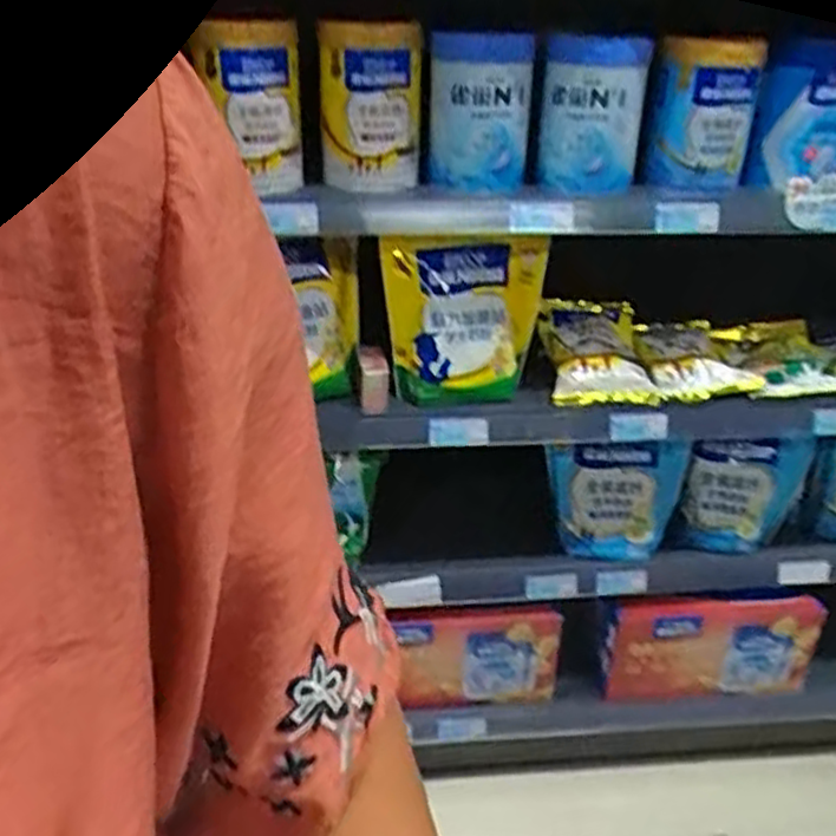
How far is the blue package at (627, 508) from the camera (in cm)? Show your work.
Edges: (545, 462), (689, 462)
True span ≈ 23.5 cm
Span in the image = 689 - 545 = 144 px
Focal length ≈ 820 px
Distance = focal length * true span / span in the image = 820 * 23.5 / 144 = 133.8 cm
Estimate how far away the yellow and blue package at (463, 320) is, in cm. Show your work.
Edges: (379, 259), (548, 259)
True span ≈ 24.7 cm
Span in the image = 548 - 379 = 169 px
Distance = focal length * true span / span in the image = 820 * 24.7 / 169 = 119.8 cm
